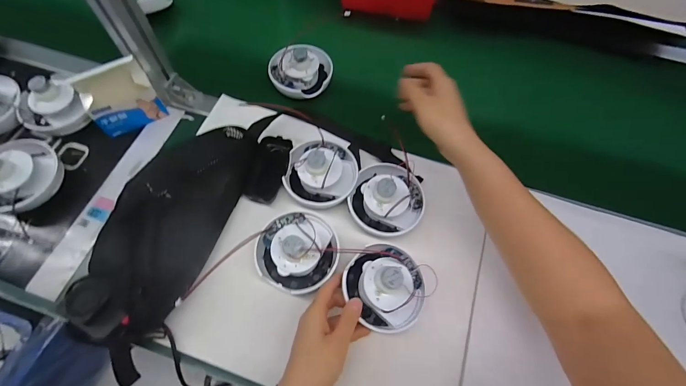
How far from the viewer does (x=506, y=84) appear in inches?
47.97

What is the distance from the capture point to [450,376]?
1.347ft

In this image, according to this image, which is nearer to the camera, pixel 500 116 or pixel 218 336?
pixel 218 336

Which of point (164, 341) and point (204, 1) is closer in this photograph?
point (164, 341)

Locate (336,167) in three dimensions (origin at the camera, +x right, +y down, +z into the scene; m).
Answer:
(-0.009, -0.036, 0.469)

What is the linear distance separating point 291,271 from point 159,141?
1.043 feet

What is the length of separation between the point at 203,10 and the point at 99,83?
344mm

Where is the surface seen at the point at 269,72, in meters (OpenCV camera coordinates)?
(-0.130, -0.213, 0.580)

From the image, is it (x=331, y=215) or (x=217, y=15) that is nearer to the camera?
(x=331, y=215)

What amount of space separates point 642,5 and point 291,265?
862 mm

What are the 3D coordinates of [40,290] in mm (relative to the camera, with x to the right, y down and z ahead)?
(-400, 129, 435)

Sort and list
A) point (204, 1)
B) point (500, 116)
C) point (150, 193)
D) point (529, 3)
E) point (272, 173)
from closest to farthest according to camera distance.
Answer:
point (150, 193), point (272, 173), point (529, 3), point (204, 1), point (500, 116)

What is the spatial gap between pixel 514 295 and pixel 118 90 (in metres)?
0.642

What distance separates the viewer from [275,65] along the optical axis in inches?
22.84

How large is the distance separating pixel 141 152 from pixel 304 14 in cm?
51.8

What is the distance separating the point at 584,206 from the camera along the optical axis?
50.8 cm

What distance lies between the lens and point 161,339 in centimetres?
40.7

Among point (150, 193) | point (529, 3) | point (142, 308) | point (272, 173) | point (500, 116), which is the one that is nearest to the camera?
point (142, 308)

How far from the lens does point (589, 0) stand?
0.706m

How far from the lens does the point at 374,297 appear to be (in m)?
0.393

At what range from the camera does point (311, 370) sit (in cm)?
34.4

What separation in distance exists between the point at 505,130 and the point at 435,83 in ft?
3.512

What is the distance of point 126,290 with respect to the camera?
0.394m
